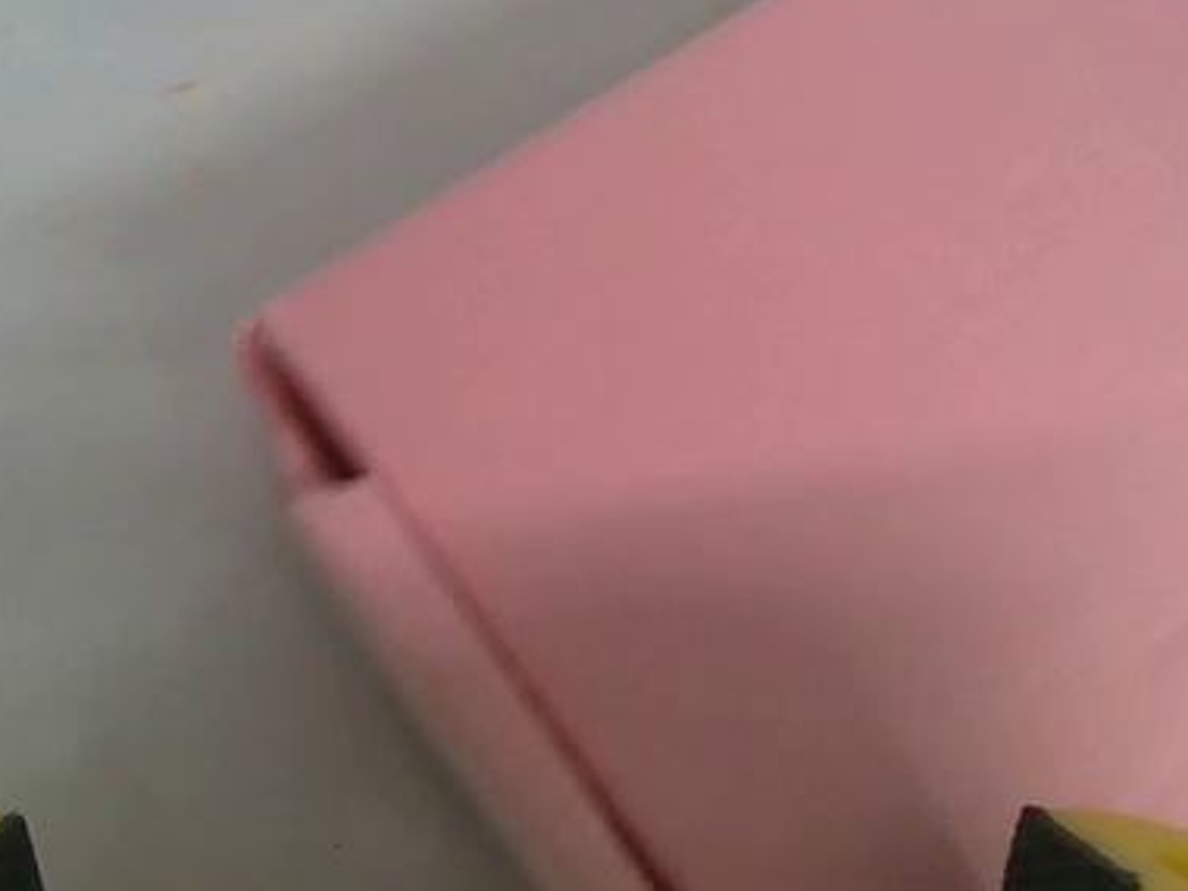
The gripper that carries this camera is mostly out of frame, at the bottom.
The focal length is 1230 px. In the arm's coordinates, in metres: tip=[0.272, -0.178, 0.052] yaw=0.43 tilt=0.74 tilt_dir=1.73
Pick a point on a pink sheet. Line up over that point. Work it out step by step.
Pink sheet: at (951, 411)
Where the gripper would land: (439, 839)
Error right in the image ≈ 0.038 m
Error up in the image ≈ 0.038 m
Image right, in the arm's axes = (cos(yaw), sin(yaw)) = (cos(0.43), sin(0.43)) = (0.909, 0.417)
Image up, in the arm's axes = (-sin(yaw), cos(yaw)) = (-0.417, 0.909)
Move = error right × image right + error up × image up = 0.038 × (0.909, 0.417) + 0.038 × (-0.417, 0.909) = (0.019, 0.050) m
Goal = tip + move = (0.272, -0.178) + (0.019, 0.050) = (0.291, -0.128) m
Distance to move = √(0.019² + 0.050²) = 0.053 m
Lined up to begin with (within 0.02 m)? 0.053 ≥ 0.02, so no
